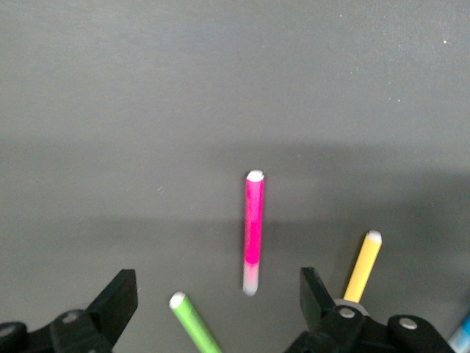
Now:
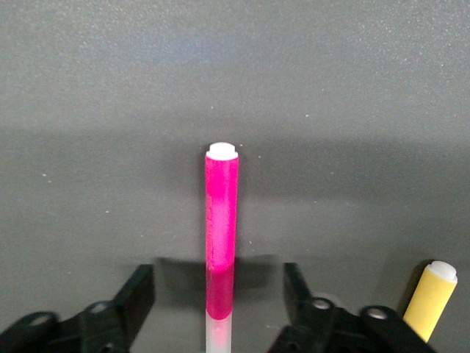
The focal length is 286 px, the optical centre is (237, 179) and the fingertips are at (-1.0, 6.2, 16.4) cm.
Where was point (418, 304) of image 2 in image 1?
[361, 258]
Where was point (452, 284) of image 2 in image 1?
[379, 245]
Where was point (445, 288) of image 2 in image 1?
[375, 246]
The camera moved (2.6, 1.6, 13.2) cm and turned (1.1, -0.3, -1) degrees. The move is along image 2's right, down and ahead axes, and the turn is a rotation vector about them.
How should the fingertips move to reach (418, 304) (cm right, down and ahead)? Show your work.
Same point in image 1: (361, 258)
Lens distortion: small
Corrected for the turn = (361, 258) rotated by (-1.1, 0.3, 1) degrees = (362, 266)
Parallax in x = 362 - 418 = -56 px
Pixels from centre = 362 - 237 = 125 px
Depth = (focal length * move right - pixels from centre * move ahead) / parallax = (286 * 2.6 - 125 * 13.2) / (-56) = (743.6 - 1650) / (-56) = -906.4 / (-56) = 16.2 cm
Right of the camera ~ 10.4 cm
Down from the camera ~ 7.2 cm
Offset = (right, down, depth) - fingertips = (10.4, 7.2, 16.2) - (-1.0, 6.2, 16.4) = (11.4, 1.0, -0.2) cm
Between the fingers? no
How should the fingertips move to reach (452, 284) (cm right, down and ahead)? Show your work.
Same point in image 1: (379, 245)
Lens distortion: small
Corrected for the turn = (379, 245) rotated by (-1.1, 0.3, 1) degrees = (380, 253)
Parallax in x = 380 - 452 = -72 px
Pixels from centre = 380 - 237 = 143 px
Depth = (focal length * move right - pixels from centre * move ahead) / parallax = (286 * 2.6 - 143 * 13.2) / (-72) = (743.6 - 1887.6) / (-72) = -1144 / (-72) = 15.9 cm
Right of the camera ~ 12.1 cm
Down from the camera ~ 6.0 cm
Offset = (right, down, depth) - fingertips = (12.1, 6.0, 15.9) - (-1.0, 6.2, 16.4) = (13.1, -0.2, -0.5) cm
Between the fingers? no
